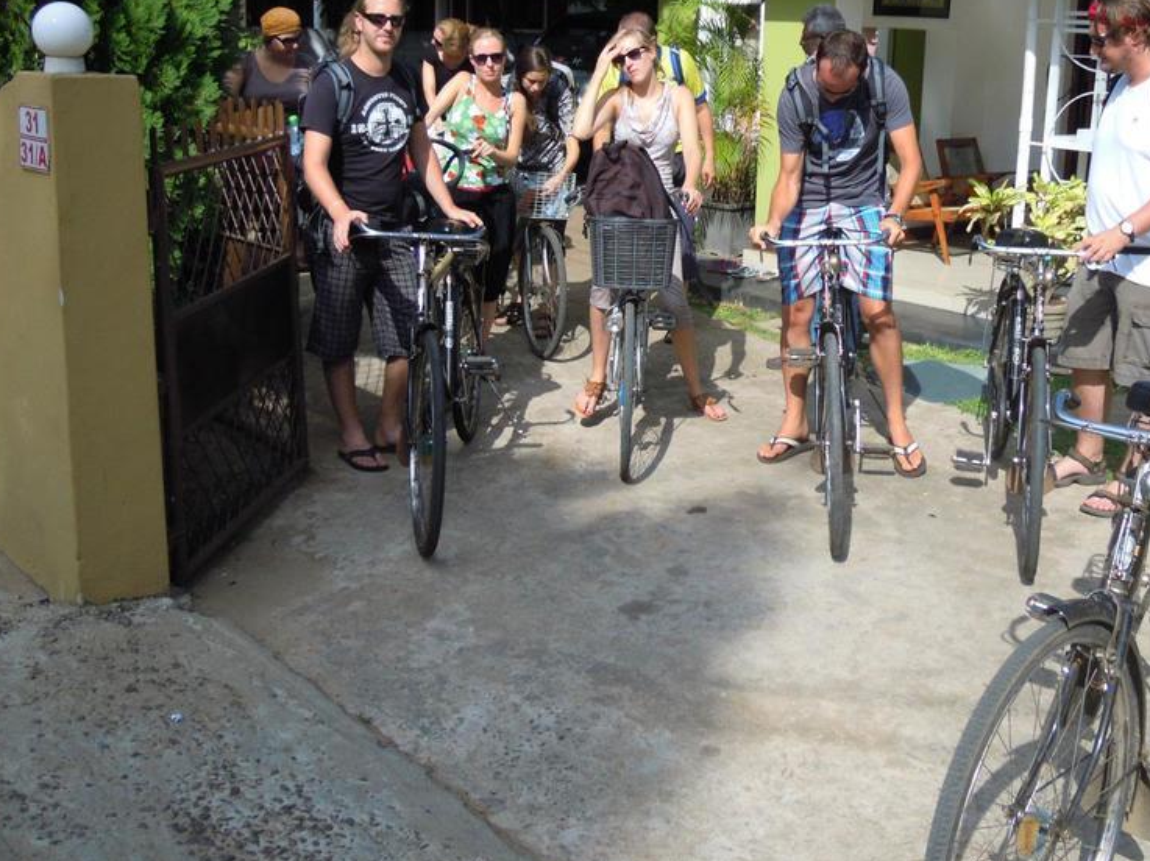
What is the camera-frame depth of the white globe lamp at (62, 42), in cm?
393.0
